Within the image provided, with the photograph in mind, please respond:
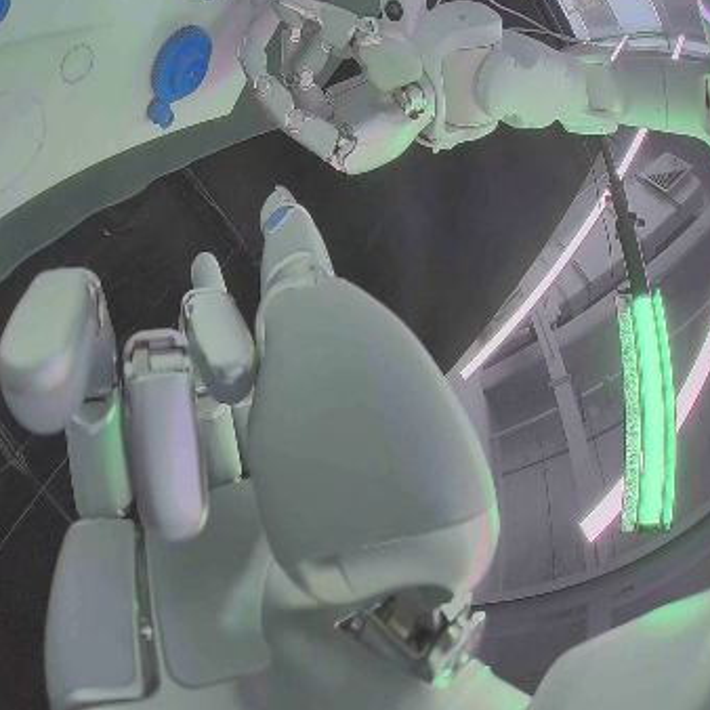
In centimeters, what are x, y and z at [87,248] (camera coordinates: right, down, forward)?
(-69.4, -20.6, 49.4)

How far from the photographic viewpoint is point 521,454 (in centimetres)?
269.9

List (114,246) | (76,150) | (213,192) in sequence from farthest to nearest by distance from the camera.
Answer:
(213,192) > (114,246) > (76,150)

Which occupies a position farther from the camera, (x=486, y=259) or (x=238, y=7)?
(x=486, y=259)

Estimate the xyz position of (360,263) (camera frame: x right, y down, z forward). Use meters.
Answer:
(0.024, -0.276, 1.058)

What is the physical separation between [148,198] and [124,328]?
35.1 cm

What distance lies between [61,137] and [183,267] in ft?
2.29

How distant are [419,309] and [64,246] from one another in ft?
4.13

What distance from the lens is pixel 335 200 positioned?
0.93m

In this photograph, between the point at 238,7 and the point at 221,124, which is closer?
the point at 238,7

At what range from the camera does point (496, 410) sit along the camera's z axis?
10.271ft

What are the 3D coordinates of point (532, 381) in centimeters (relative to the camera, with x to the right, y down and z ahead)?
(194.5, 27.5, 285.8)

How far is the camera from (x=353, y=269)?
107.9cm

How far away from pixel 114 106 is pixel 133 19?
0.07m

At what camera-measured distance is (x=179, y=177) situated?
72.2cm

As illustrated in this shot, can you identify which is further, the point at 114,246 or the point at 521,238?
the point at 521,238

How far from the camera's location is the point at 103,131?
13.5cm

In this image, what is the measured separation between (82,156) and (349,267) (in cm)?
97.1

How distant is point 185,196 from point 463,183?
972mm

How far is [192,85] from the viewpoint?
0.17m

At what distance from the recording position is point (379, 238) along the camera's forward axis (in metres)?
1.01

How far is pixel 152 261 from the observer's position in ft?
2.11

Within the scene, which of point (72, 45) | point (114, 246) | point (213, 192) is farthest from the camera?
point (213, 192)
